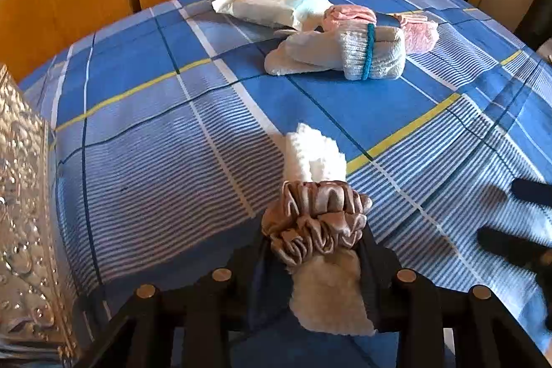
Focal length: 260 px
Regarding the picture, is the rolled white cloth at <314, 160> down or up from the beige satin scrunchie?
Answer: Up
Quick check: is the beige satin scrunchie more than 1.8 centimetres wide? True or false?
Answer: True
